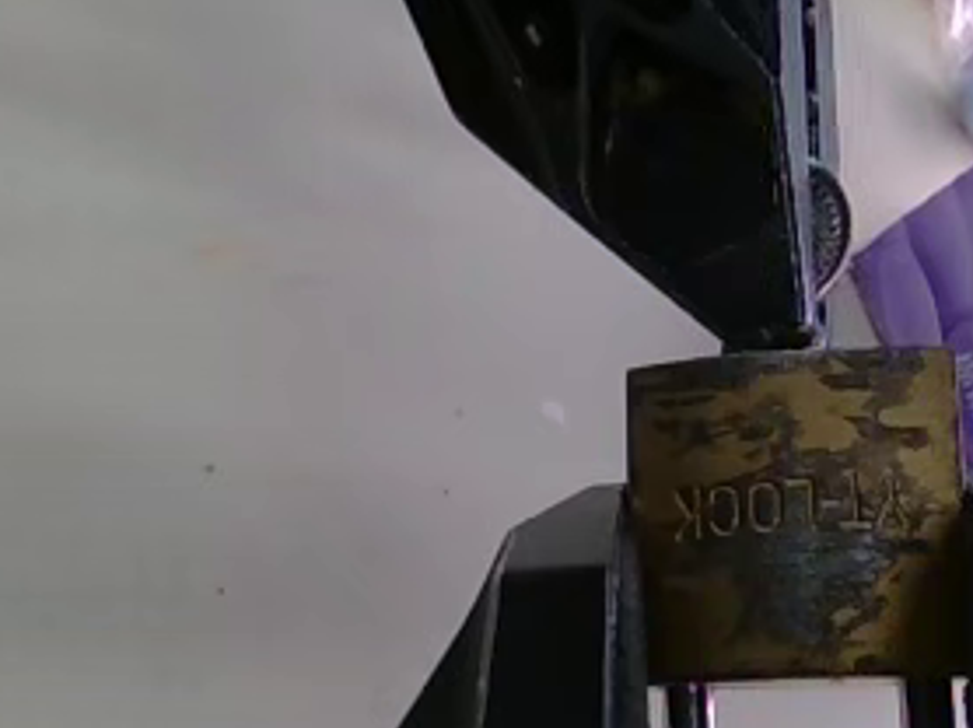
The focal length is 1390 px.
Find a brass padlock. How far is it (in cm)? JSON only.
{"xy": [799, 481], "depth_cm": 9.7}
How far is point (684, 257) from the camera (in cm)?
11.5
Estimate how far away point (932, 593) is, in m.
0.095
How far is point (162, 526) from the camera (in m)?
0.224
